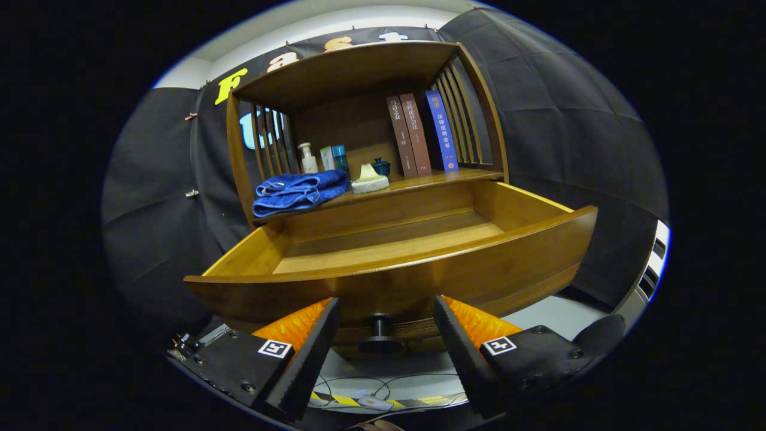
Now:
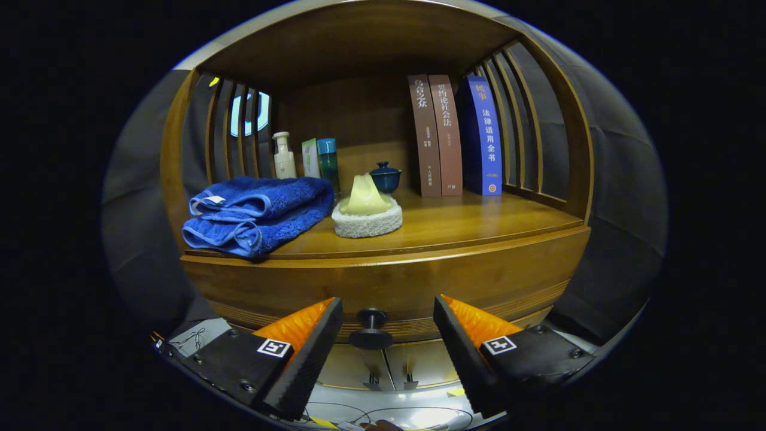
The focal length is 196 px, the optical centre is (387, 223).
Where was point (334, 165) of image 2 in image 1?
[345, 163]
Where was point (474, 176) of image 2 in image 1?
[437, 159]
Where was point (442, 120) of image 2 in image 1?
[411, 125]
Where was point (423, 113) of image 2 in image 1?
[398, 123]
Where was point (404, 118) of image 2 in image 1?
[387, 126]
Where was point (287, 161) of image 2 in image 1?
[312, 163]
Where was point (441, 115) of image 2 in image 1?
[411, 123]
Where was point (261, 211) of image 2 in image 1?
[314, 185]
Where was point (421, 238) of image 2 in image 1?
[397, 188]
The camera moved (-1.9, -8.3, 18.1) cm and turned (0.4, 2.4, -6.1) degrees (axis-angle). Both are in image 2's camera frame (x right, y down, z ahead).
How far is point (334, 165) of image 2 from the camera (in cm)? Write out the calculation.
Same point in image 1: (345, 163)
Lens distortion: too large to triangulate
Estimated depth ≈ 36.5 cm
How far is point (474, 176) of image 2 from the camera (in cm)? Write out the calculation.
Same point in image 1: (437, 159)
Lens distortion: too large to triangulate
Estimated depth ≈ 32.6 cm
